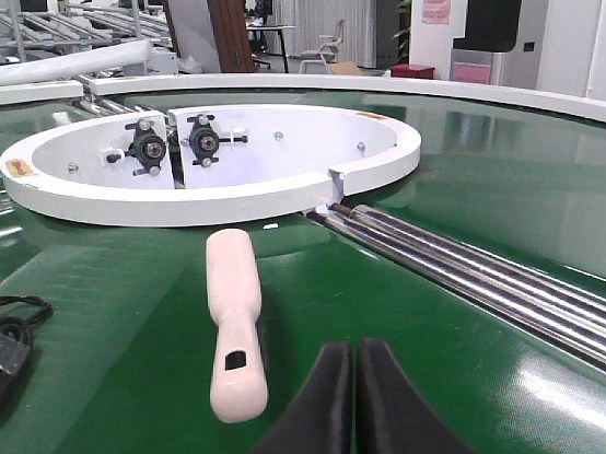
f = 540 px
how far is the broom at pixel <232, 312> away from the gripper tips
Answer in a sentence.

It's 24.4 centimeters.

